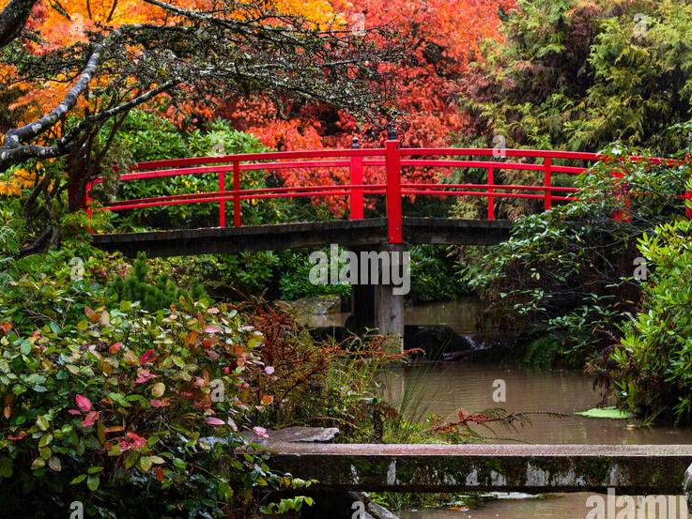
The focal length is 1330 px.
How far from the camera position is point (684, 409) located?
1140cm

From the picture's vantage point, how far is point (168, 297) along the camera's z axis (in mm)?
7926

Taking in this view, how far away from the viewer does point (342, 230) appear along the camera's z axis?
17453mm

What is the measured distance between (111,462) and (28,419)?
1.64 ft

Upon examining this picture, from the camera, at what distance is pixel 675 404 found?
11.7 m

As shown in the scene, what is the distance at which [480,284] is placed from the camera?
655 inches

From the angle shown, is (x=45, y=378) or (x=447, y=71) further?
(x=447, y=71)

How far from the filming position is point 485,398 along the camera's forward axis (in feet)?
46.7

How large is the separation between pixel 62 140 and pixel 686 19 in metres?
13.3

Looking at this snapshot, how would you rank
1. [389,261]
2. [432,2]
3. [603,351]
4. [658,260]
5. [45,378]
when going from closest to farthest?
[45,378]
[658,260]
[603,351]
[389,261]
[432,2]

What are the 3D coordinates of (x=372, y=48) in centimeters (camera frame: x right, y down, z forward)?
(17, -134, 853)

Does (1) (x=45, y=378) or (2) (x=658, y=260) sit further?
(2) (x=658, y=260)

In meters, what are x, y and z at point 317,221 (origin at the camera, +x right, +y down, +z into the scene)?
(-0.37, -0.49, 17.40)

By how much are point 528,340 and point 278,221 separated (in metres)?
4.12

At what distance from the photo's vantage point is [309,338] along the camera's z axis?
28.3ft

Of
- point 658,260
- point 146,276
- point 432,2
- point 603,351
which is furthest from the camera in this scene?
point 432,2

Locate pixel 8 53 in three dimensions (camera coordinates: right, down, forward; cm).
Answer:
(-251, -153, 1000)

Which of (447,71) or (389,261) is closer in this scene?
(389,261)

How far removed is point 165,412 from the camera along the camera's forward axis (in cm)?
641

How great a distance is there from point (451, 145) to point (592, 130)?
378 centimetres

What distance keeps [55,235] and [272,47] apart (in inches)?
135

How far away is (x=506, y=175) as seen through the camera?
20.5 metres

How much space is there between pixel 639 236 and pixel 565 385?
1.99 metres
